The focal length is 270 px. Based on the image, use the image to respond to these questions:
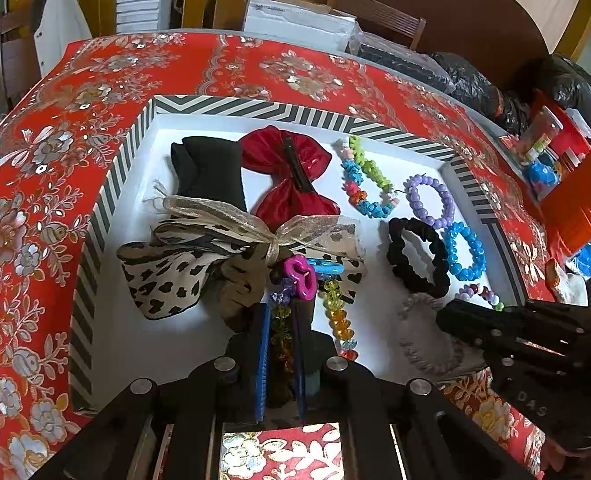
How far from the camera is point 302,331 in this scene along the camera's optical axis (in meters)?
0.096

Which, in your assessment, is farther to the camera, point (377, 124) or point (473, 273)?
point (377, 124)

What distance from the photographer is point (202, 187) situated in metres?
0.148

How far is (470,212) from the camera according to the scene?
0.835 feet

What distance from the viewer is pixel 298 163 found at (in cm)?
19.4

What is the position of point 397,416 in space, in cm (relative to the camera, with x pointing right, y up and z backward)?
(3.0, -5.0, -6.2)

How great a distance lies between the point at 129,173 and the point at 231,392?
0.508 ft

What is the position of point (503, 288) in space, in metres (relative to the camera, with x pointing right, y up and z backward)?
(0.207, -0.047, -0.207)

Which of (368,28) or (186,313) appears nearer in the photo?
(186,313)

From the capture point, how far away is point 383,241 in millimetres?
206

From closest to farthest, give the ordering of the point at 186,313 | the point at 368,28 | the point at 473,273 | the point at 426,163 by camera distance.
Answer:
1. the point at 186,313
2. the point at 473,273
3. the point at 426,163
4. the point at 368,28

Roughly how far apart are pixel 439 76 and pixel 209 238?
78.4cm

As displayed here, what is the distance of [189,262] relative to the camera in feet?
0.409

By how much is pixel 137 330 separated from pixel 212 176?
10.0cm

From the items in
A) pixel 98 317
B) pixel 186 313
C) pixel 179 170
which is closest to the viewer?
pixel 98 317

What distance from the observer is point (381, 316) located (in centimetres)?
17.0

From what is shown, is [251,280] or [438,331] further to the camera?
[438,331]

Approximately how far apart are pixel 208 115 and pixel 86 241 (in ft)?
0.491

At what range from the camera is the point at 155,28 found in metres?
0.679

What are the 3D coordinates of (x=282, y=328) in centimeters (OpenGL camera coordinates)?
(-0.6, -4.1, -12.0)

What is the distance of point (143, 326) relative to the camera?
0.411 feet

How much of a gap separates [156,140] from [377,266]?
0.205 meters

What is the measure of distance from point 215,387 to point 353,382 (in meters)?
0.039
